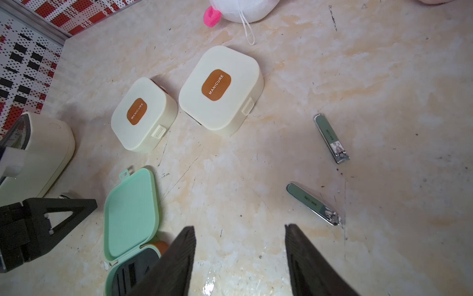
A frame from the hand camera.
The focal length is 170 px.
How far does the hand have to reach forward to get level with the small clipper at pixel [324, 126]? 4.8 inches.
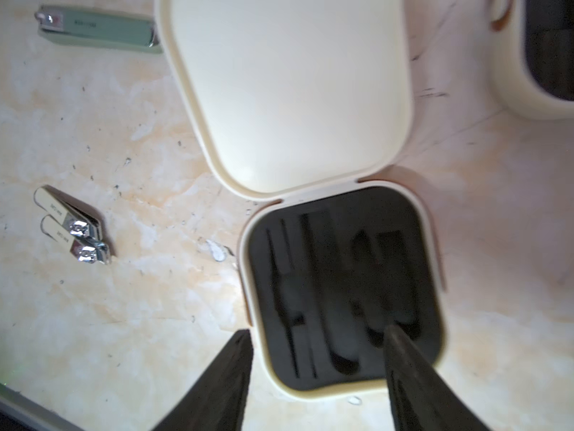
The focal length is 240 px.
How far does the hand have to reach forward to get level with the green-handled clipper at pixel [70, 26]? 5.0 inches.
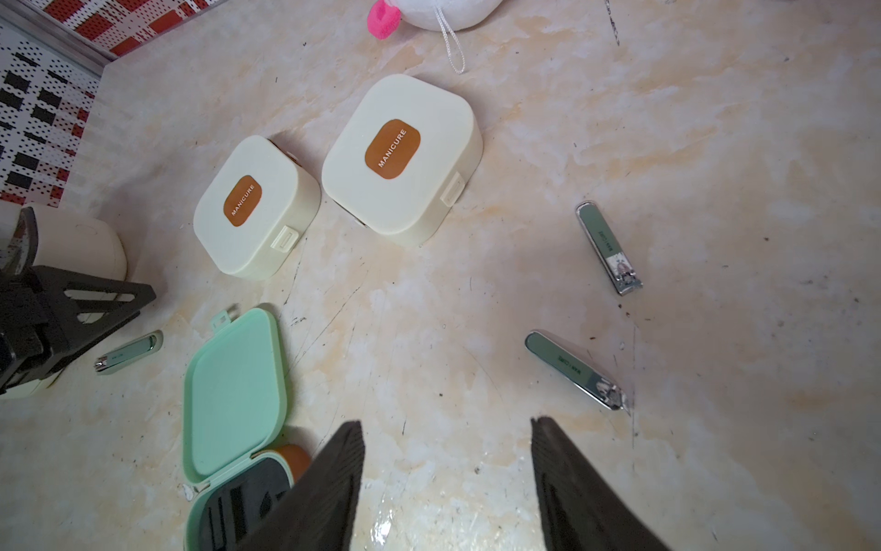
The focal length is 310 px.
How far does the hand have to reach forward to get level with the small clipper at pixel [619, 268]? 4.0 inches.
